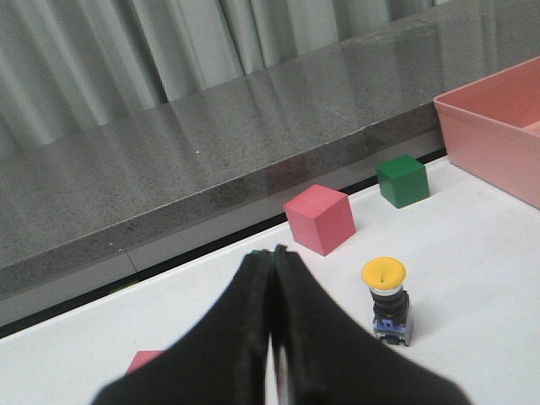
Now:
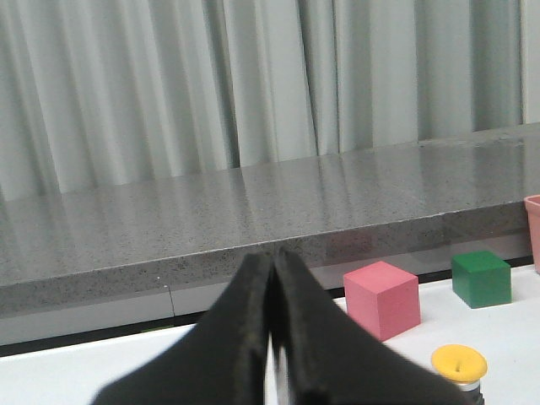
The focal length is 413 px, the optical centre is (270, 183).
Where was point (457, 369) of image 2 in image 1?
[382, 280]
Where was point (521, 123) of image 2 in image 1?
[432, 5]
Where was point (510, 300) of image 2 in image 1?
[428, 195]
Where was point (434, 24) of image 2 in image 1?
out of view
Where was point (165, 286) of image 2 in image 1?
[120, 249]
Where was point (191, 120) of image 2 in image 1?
[102, 60]
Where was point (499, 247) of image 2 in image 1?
[416, 147]
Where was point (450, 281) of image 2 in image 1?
[378, 186]
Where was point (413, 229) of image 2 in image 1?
[340, 147]
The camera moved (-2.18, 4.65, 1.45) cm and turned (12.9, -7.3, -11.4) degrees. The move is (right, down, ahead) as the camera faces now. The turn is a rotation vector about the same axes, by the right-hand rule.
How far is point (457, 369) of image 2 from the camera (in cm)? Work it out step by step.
Match in image 1: (382, 280)
Lens distortion: small
Without the rotation = (382, 280) rotated by (-12.9, 7.3, 11.4) degrees = (419, 422)
Shift in y = 422 - 369 = 53 px
Pixels from centre = 422 - 183 = 239 px
Depth = (focal length * move down - pixels from centre * move ahead) / shift = (413 * 4.65 - 239 * 1.45) / 53 = (1920.45 - 346.55) / 53 = 1573.9 / 53 = 29.7 cm
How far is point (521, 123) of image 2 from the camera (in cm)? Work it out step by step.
Match in image 1: (432, 5)
Lens distortion: small
Without the rotation = (432, 5) rotated by (-12.9, 7.3, 11.4) degrees = (508, 139)
Shift in y = 139 - 123 = 16 px
Pixels from centre = 139 - 183 = -44 px
Depth = (focal length * move down - pixels from centre * move ahead) / shift = (413 * 4.65 - (-44) * 1.45) / 16 = (1920.45 - (-63.8)) / 16 = 1984.25 / 16 = 124.0 cm
